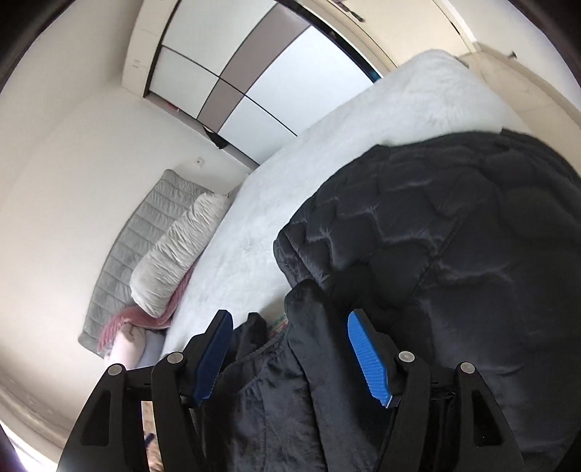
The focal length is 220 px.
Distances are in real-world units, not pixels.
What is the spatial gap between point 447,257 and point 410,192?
11.3 centimetres

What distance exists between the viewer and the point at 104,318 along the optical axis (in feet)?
4.509

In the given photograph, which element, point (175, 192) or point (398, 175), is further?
point (175, 192)

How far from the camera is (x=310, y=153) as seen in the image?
849mm

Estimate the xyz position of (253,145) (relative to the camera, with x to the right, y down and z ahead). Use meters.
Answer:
(-0.444, -1.267, 2.375)

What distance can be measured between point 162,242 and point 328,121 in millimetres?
1284

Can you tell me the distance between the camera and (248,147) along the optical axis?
2433 millimetres

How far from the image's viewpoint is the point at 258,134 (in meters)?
2.209

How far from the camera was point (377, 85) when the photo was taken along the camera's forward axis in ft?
2.335

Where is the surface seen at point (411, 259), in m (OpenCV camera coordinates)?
(0.128, 0.006, 0.213)

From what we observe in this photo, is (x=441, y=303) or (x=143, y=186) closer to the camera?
(x=441, y=303)

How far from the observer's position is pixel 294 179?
823mm

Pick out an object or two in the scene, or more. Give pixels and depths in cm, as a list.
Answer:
- large black quilted jacket (454,254): 16.9 cm

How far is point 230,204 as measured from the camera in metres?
1.550

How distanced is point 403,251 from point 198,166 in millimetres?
2573

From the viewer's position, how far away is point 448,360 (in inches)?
5.13

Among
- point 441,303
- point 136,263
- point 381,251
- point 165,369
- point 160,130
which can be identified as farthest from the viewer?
point 160,130

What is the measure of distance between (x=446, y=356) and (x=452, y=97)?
543 mm
